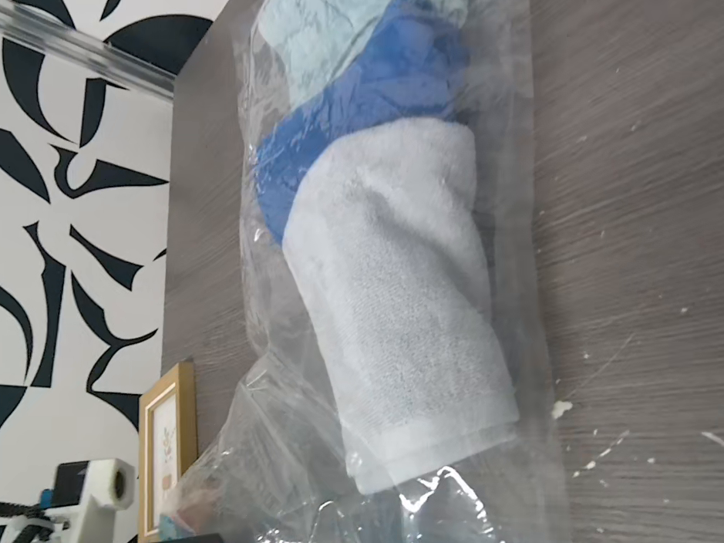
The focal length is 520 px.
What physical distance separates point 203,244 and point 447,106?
0.433 meters

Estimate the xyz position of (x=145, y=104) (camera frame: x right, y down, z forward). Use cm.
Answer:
(-35.4, -24.8, 87.0)

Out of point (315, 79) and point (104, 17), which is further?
point (104, 17)

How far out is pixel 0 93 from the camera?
0.732m

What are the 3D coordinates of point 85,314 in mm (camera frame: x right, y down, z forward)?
(-399, 60, 732)

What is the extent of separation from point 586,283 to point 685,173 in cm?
5.9

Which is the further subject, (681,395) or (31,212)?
(31,212)

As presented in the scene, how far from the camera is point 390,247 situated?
27.0cm

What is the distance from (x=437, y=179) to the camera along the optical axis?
0.282 metres

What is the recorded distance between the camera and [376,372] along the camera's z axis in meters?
0.257

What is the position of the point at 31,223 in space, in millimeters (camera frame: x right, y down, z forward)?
(-459, -59, 717)

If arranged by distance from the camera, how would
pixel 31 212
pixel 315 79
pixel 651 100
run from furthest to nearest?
pixel 31 212, pixel 315 79, pixel 651 100

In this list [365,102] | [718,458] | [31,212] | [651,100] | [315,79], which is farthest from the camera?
[31,212]

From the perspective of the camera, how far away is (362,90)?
1.064 feet

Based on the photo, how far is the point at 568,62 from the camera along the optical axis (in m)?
0.295

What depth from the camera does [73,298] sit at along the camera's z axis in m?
0.726

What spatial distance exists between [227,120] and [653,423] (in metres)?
0.575

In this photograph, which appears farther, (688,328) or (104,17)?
(104,17)

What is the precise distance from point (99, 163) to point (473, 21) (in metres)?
0.650

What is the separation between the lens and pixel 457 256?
273 mm

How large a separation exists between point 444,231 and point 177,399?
0.453 meters

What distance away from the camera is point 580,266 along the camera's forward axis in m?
0.265

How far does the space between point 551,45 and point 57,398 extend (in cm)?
69.9
